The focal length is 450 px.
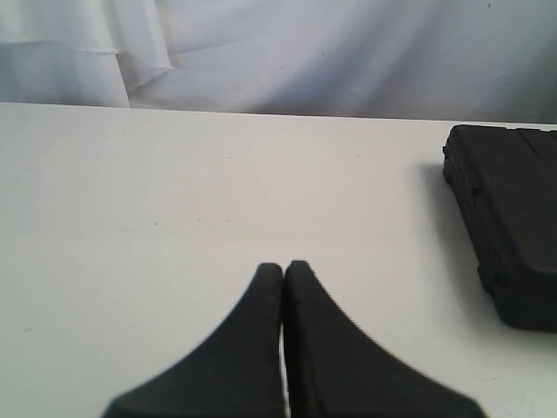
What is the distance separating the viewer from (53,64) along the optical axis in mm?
779

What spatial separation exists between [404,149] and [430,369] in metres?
0.331

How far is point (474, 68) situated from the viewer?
0.758 m

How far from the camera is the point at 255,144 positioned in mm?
594

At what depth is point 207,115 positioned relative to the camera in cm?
67.2

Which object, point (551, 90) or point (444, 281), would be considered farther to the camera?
point (551, 90)

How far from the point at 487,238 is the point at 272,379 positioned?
36.1 centimetres

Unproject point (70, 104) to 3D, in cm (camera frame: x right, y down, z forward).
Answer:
(-37.5, -18.9, 81.5)

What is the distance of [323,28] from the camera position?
0.737 metres

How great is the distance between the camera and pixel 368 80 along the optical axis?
0.785m

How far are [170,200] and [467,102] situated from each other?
574 millimetres

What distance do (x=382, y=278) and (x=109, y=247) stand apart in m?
0.250

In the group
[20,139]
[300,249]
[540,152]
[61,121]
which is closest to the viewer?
[300,249]

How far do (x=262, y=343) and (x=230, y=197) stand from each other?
1.372 feet

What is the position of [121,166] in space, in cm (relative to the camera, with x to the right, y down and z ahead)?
(-19.0, -5.2, 54.4)

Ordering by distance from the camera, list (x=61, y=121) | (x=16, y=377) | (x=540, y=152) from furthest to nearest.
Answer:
1. (x=61, y=121)
2. (x=540, y=152)
3. (x=16, y=377)

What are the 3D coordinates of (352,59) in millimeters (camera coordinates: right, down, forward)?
(127, -255, 764)

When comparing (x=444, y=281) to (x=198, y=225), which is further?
(x=198, y=225)

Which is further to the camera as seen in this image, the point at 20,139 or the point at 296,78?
the point at 296,78

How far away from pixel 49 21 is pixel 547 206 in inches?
29.58

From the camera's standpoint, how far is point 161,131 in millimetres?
626

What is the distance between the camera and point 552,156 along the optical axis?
45.1cm

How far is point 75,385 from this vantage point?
30.8 cm
